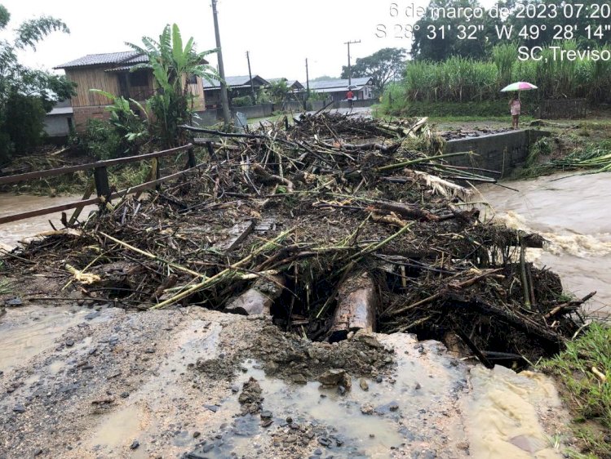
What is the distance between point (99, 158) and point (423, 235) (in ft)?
51.8

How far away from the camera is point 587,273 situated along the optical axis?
21.4 ft

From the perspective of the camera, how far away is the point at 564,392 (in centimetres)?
251

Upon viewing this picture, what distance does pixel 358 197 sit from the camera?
5.54 metres

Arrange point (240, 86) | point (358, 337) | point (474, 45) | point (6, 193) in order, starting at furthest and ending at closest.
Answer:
point (240, 86), point (474, 45), point (6, 193), point (358, 337)

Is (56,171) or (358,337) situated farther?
(56,171)

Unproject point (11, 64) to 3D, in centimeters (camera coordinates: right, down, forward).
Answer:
(-1003, -563, 1596)

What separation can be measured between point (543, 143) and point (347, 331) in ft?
43.9

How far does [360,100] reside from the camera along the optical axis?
3675 cm

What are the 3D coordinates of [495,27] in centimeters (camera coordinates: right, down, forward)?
(1247, -1324, 3074)

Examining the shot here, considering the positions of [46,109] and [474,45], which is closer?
[46,109]

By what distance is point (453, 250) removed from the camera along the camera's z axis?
4.26 meters

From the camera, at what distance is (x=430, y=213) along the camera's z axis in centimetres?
491

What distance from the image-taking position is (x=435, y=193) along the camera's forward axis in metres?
5.95

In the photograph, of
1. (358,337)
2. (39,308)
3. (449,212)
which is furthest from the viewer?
(449,212)

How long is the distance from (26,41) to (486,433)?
19237 mm

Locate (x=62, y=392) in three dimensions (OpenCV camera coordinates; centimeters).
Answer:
(-128, 86, 247)

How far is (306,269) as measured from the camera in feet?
12.8

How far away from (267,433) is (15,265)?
3.37 m

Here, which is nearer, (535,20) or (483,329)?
(483,329)

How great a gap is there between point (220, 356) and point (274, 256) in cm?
126

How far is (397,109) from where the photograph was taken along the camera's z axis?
71.2 feet

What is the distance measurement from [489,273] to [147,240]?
3.04m
